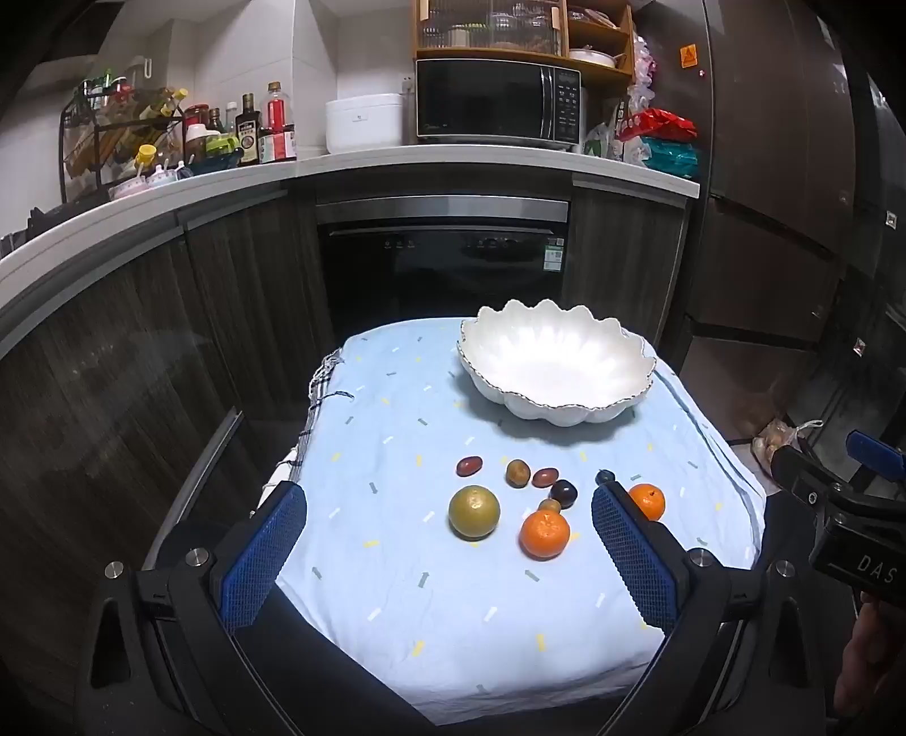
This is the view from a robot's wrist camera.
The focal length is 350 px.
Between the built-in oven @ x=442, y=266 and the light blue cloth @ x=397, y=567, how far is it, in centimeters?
67.2 centimeters.
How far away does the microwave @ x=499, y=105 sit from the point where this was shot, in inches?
26.7 inches.
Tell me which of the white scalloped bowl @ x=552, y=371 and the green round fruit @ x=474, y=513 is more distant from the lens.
The white scalloped bowl.
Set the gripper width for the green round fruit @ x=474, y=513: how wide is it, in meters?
0.047 meters.
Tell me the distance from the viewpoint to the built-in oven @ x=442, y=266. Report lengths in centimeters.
78.6 centimeters.
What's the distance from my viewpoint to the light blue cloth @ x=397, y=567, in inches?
11.0 inches.
